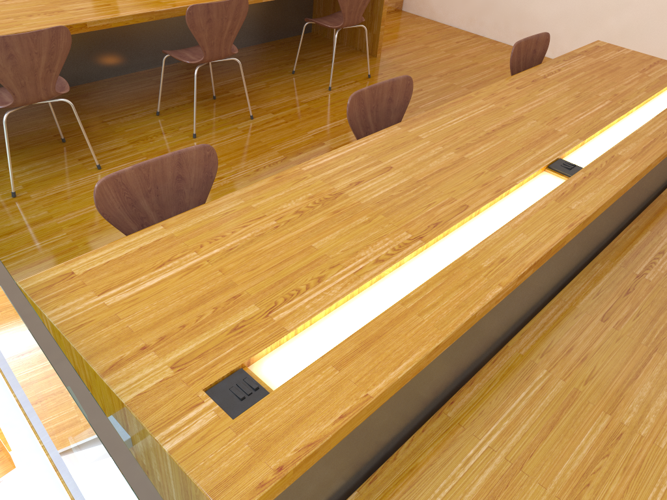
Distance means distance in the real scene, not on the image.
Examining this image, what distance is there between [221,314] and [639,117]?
205 cm

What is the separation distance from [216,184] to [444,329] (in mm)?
1816

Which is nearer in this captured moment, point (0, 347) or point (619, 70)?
point (0, 347)

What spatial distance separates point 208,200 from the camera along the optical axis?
2.71 metres

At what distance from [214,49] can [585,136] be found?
6.26ft

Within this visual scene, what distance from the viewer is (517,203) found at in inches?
70.3

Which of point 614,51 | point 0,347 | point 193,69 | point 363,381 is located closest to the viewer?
point 363,381

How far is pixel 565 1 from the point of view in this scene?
461 cm

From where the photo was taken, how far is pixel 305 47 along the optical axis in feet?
14.9

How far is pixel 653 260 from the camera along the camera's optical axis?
6.93ft

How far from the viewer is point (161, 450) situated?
3.29ft

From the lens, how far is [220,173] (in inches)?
115

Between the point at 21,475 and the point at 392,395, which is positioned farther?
the point at 21,475

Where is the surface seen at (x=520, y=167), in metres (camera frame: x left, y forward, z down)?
(-0.62, 1.93, -0.28)

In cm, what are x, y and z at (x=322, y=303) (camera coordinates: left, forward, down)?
(2, 132, 12)

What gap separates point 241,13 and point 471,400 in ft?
7.84

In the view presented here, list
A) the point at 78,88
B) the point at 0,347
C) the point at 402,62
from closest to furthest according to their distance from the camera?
the point at 0,347, the point at 78,88, the point at 402,62

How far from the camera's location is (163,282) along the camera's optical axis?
133cm

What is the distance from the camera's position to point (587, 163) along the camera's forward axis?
2048 mm

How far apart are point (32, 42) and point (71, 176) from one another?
65cm

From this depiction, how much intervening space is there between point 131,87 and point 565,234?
9.75 feet

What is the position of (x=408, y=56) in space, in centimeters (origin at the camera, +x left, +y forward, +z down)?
(-59, 459, -154)

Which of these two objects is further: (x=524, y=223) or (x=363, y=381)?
(x=524, y=223)
